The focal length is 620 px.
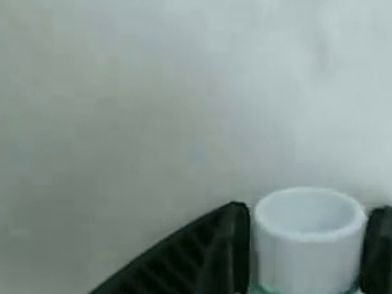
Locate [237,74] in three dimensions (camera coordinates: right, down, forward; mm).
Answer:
(8, -14, 121)

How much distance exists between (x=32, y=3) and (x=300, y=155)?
0.059 metres

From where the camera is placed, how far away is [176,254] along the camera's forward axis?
115mm

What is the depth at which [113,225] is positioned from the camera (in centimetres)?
13.8

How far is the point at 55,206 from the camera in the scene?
0.138m

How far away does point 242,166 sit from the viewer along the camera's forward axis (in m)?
0.129

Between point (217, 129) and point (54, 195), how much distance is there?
38 mm

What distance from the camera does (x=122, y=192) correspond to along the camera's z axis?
134 millimetres

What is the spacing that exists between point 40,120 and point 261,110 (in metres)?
0.044

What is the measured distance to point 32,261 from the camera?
145mm

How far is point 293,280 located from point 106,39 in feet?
0.191

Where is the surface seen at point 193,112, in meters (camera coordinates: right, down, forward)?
(0.000, -0.007, 0.126)

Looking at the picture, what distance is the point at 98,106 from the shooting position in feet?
0.420

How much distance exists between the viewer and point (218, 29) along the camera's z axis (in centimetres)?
11.8

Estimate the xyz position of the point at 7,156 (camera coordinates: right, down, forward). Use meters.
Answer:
(-0.038, 0.002, 0.135)

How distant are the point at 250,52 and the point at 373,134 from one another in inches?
1.17

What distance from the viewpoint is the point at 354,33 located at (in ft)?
0.376
